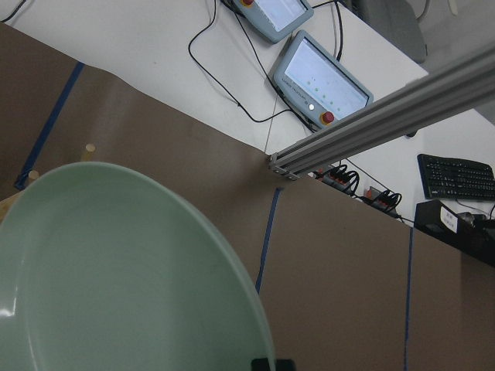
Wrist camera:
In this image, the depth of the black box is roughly 101.5 cm.
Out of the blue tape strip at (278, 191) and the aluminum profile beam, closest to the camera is the aluminum profile beam.
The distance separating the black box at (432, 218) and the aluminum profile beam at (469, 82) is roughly 71.6 cm.
